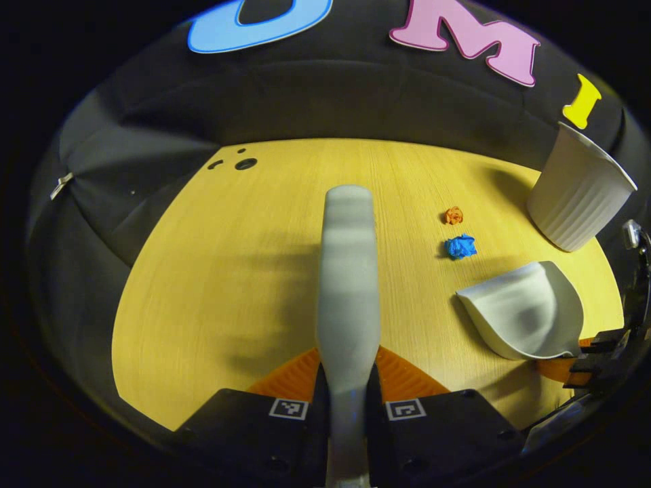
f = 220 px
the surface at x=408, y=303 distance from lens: 9.6 inches
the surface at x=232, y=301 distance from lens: 10.3 inches
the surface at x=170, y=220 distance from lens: 14.9 inches
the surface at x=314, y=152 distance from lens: 18.6 inches
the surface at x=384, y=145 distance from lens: 18.9 inches
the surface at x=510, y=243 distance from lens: 10.9 inches
